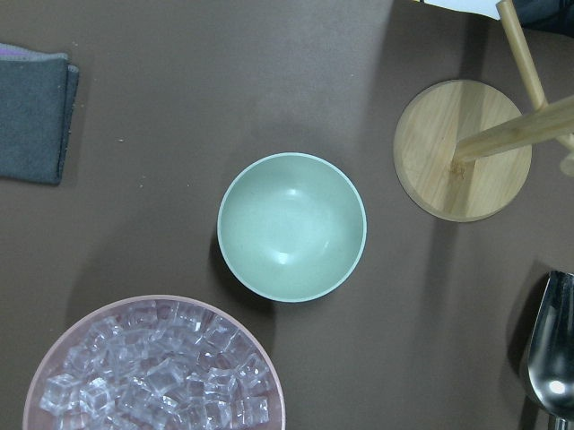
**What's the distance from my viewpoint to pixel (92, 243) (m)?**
0.41 meters

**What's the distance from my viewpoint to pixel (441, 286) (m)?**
0.44 meters

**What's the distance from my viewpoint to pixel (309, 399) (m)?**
0.42 meters

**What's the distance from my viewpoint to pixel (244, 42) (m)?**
0.43 meters

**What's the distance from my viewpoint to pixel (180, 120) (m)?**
0.42 meters

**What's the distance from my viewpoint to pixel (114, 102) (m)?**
0.42 meters

